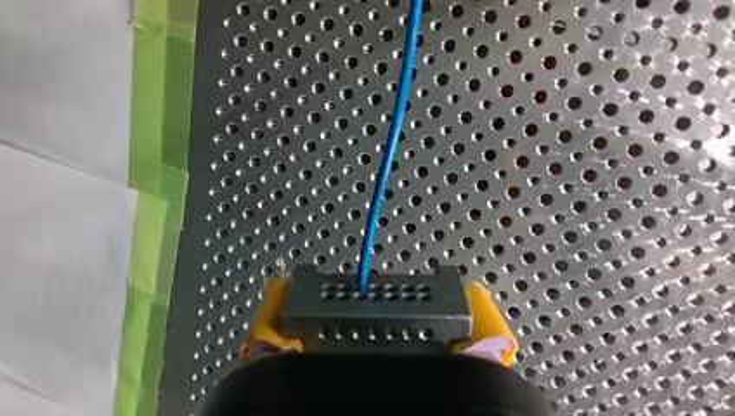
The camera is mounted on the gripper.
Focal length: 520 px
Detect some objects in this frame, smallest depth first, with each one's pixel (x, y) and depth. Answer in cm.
1. green tape: [163, 52], 37.4 cm
2. white paper sheet: [66, 65], 40.1 cm
3. white paper sheet: [66, 233], 44.5 cm

